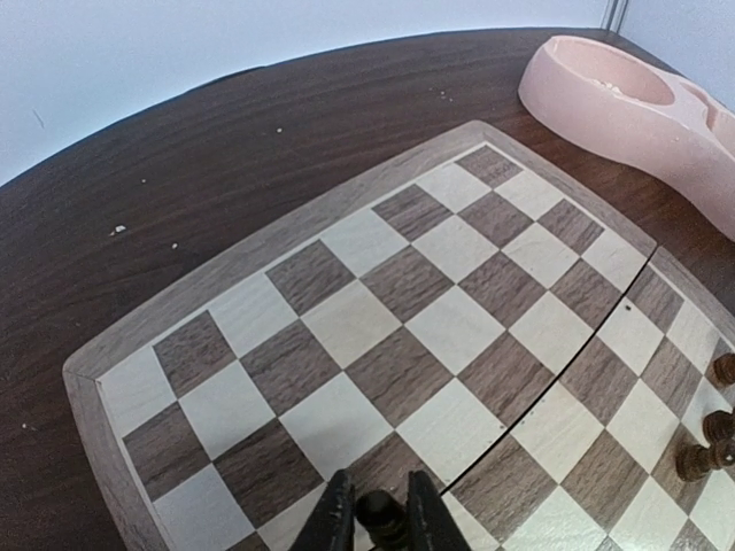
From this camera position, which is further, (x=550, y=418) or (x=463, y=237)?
(x=463, y=237)

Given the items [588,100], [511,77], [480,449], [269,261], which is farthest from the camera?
[511,77]

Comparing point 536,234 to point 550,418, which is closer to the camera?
point 550,418

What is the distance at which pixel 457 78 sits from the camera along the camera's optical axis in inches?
12.84

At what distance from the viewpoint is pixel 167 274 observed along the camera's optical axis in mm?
200

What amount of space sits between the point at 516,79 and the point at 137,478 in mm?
420

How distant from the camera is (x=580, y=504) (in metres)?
0.113

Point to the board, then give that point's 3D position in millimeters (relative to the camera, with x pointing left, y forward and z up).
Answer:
(378, 299), at (0, 162, -5)

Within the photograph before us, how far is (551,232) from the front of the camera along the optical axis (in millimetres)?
183

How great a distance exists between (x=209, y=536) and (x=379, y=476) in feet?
0.214

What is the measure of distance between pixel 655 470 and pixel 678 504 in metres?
0.020

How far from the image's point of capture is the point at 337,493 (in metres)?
0.081

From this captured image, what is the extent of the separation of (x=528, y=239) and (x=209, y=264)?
0.156 metres

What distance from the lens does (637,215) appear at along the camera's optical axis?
228 millimetres

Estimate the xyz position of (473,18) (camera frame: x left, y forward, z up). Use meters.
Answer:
(-0.130, 0.430, 0.364)

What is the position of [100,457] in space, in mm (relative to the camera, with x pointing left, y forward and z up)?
(114, 120, -70)

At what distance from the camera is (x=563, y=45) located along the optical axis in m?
0.293

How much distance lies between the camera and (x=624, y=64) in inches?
11.51
